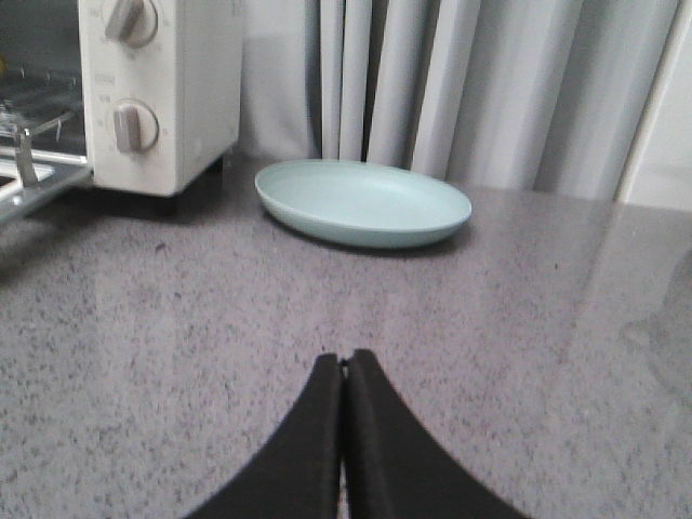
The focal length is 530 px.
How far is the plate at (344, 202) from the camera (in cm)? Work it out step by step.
Actual size ≈ 19.4 cm
Opposite edges: (258, 194), (469, 215)
Apparent size = sqrt((469 - 258)^2 + (215 - 194)^2) = 212 px
Depth = focal length * actual size / apparent size = 530 * 19.4 / 212 = 48.5 cm
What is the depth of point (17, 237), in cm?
37.5
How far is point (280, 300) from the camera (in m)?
0.348
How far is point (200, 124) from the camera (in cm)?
45.0
